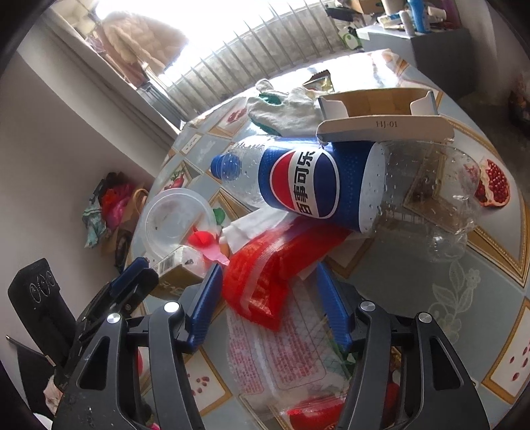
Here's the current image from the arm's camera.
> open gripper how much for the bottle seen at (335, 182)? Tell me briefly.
The width across the bottle seen at (335, 182) works out to 2.0 inches.
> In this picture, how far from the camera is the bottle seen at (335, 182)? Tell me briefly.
From the lens, the bottle seen at (335, 182) is about 4.2 inches away.
